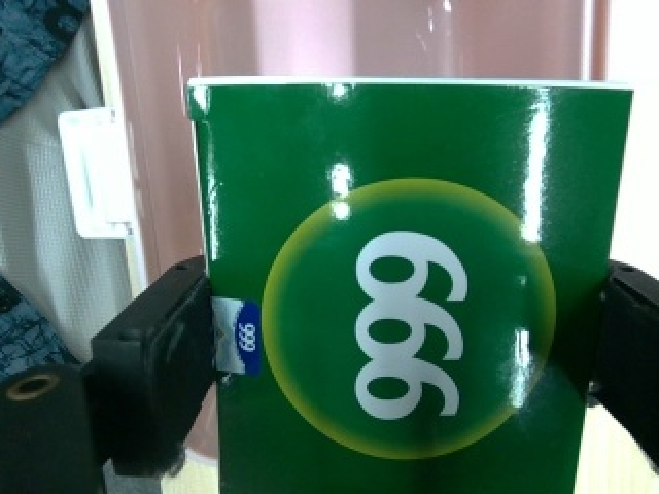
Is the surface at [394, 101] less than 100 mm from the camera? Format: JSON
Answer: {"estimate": true}
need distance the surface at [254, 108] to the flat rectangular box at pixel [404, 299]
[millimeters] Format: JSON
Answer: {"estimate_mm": 41}
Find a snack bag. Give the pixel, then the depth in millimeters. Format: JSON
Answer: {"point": null, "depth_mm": null}
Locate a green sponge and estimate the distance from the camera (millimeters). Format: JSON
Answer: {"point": null, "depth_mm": null}
